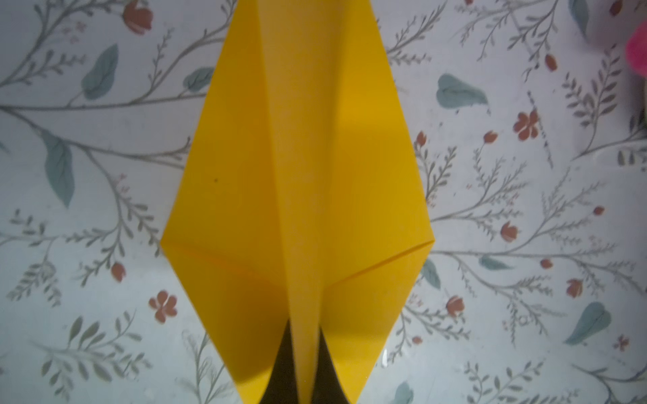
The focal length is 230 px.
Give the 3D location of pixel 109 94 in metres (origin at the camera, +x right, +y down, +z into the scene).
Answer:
(-0.106, -0.054, 0.123)

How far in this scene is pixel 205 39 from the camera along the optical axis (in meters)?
0.124

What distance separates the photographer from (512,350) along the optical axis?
14.1 cm

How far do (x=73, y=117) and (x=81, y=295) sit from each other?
93mm

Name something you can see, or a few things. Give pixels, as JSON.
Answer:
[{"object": "paper plane", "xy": [297, 192]}]

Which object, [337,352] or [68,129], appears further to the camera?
[68,129]

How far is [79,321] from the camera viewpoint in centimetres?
12.8

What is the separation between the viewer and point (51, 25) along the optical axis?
120 millimetres

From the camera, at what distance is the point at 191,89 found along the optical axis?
0.409 ft

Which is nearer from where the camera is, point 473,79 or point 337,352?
point 337,352

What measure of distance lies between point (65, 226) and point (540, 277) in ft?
0.921

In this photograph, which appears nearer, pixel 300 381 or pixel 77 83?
pixel 300 381

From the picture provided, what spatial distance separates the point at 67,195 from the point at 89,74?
6.3 cm

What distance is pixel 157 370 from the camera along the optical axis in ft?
0.433

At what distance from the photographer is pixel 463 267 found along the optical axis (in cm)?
13.7

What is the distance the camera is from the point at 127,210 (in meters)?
0.126

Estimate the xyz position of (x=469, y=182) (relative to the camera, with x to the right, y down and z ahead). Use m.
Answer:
(0.099, -0.010, 0.134)
